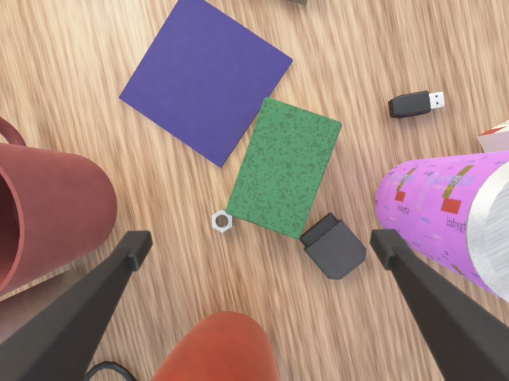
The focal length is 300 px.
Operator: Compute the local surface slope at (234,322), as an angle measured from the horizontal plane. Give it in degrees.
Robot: 82°
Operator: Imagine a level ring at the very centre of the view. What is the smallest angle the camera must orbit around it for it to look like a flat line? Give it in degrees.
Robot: 84°
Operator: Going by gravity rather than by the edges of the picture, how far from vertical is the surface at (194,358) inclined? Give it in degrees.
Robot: 1°
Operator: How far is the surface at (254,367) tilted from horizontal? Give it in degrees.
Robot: 88°
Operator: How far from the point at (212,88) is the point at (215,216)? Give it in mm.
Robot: 102 mm
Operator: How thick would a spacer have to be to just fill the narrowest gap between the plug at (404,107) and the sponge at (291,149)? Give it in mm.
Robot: 45 mm
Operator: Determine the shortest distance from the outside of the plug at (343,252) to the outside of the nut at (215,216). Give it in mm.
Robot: 54 mm
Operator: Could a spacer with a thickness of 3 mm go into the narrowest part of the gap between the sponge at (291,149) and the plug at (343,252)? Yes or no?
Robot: Yes
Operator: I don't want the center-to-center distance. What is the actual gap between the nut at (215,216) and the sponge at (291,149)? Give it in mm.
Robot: 5 mm
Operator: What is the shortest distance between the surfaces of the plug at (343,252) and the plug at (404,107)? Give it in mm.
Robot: 85 mm
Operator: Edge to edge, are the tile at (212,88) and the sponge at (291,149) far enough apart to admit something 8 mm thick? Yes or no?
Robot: No
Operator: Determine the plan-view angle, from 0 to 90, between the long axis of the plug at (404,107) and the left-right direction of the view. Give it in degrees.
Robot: 9°
